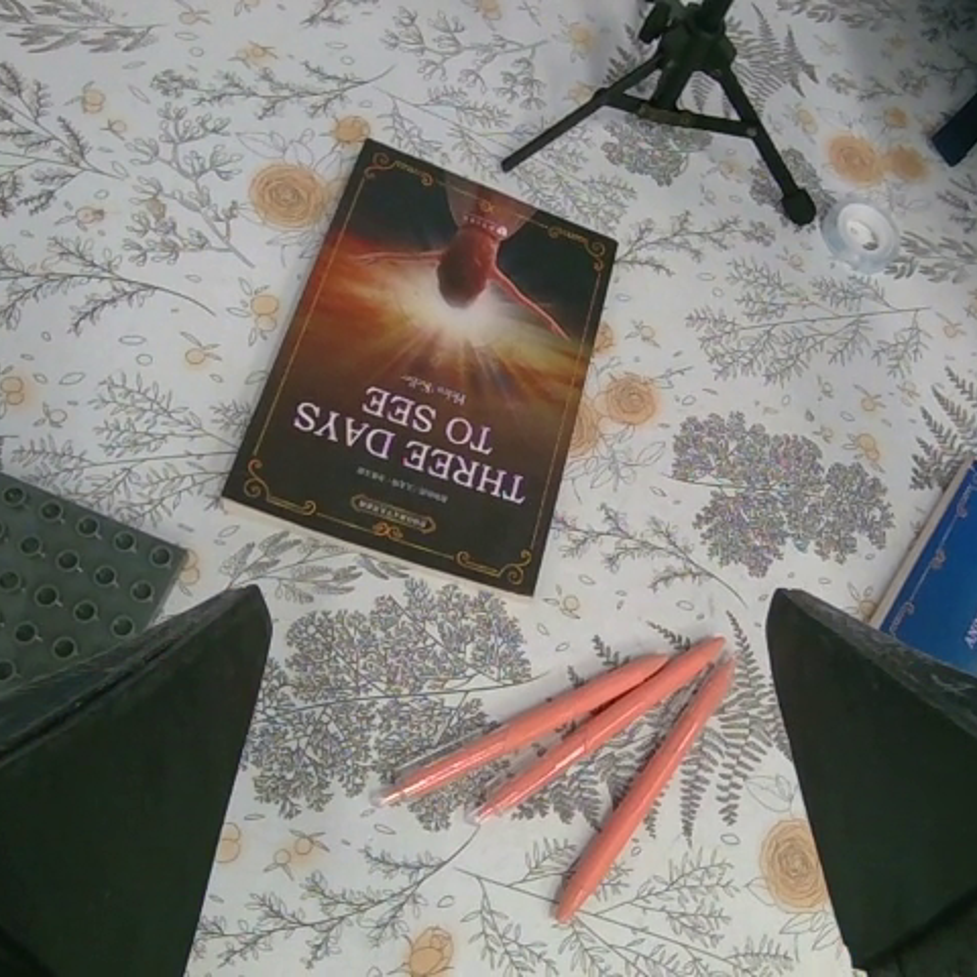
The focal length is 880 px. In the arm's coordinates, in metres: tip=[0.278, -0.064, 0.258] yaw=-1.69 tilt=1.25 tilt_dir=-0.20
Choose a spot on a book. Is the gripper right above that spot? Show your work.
Book: pixel (404, 448)
Where the gripper would land: (365, 743)
Gap right in the picture ≈ 0.008 m
Gap up in the picture ≈ 0.132 m
Picture right, in the arm's axes = (cos(yaw), sin(yaw)) = (cos(-1.69), sin(-1.69)) = (-0.119, -0.993)
Picture up, in the arm's axes = (-sin(yaw), cos(yaw)) = (0.993, -0.119)
Move = gap right * picture right + gap up * picture up = 0.008 * (-0.119, -0.993) + 0.132 * (0.993, -0.119) = (0.130, -0.024) m
New position = tip + move = (0.278, -0.064) + (0.130, -0.024) = (0.408, -0.088) m
Distance to move = sqrt(0.130^2 + (-0.024)^2) = 0.132 m
Lined up (within 0.02 m)? 0.132 >= 0.02, so no
